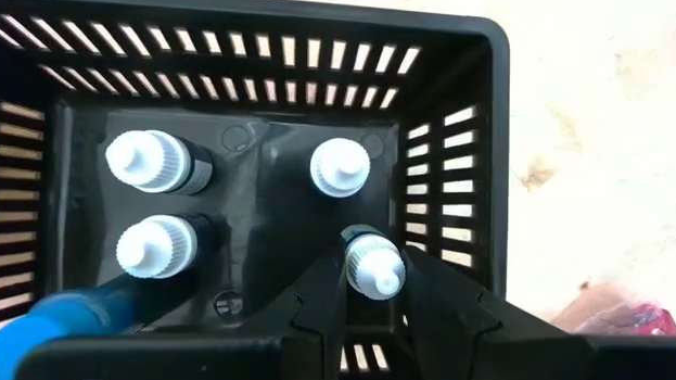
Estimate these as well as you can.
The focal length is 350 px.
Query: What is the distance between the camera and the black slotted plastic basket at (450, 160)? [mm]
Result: 118 millimetres, roughly.
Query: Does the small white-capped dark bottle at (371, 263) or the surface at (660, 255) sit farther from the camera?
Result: The surface at (660, 255), I'd say.
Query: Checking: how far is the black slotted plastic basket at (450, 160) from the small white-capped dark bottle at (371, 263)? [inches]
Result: Roughly 1.9 inches in a straight line.
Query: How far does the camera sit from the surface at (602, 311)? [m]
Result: Close to 0.151 metres.
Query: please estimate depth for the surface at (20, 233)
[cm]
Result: 12.3 centimetres.
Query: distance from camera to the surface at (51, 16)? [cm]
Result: That's 9.4 centimetres.
